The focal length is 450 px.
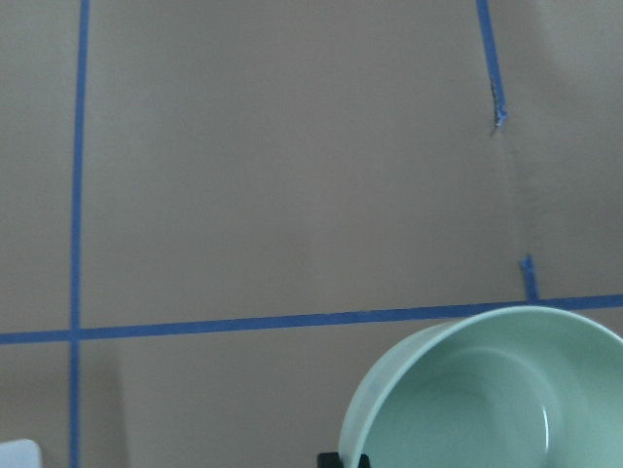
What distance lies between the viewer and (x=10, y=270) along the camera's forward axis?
439 millimetres

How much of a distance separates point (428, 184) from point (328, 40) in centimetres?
17.2

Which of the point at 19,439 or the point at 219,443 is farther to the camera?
the point at 19,439

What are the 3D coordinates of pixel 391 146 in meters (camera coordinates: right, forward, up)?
(0.072, 0.406, 0.081)

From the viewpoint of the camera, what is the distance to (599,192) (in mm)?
373

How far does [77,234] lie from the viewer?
436 mm

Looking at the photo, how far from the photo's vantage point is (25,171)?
18.00 inches

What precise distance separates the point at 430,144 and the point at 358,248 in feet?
0.368

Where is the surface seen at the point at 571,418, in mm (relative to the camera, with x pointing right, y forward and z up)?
(120, 209, -84)

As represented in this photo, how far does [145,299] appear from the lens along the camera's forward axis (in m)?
0.414

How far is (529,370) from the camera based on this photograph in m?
0.216

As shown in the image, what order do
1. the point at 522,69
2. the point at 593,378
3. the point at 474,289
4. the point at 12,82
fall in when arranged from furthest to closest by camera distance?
the point at 12,82, the point at 522,69, the point at 474,289, the point at 593,378

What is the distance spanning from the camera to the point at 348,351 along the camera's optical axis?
380 mm

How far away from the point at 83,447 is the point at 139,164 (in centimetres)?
26.1

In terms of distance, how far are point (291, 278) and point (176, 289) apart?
0.106 metres

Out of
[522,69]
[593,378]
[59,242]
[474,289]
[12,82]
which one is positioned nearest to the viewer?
[593,378]

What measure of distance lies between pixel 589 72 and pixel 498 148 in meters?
0.104

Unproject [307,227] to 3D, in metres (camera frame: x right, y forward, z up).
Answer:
(-0.004, 0.404, 0.008)

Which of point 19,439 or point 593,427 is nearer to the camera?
point 593,427

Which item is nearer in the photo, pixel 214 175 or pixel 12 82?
pixel 214 175

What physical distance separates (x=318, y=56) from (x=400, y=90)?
8.6 centimetres

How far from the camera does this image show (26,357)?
0.420m

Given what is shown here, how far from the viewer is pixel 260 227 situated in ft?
1.347
